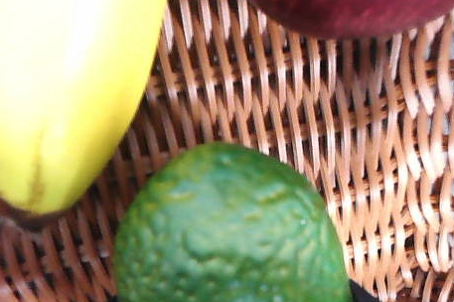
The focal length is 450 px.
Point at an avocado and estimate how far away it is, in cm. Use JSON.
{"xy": [234, 295], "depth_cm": 8.3}
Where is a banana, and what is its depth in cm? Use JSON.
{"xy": [50, 31], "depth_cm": 8.2}
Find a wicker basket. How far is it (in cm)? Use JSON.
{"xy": [420, 130], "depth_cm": 13.8}
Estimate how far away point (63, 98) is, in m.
0.088
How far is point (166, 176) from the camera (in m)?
0.091
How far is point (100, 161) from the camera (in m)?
0.098
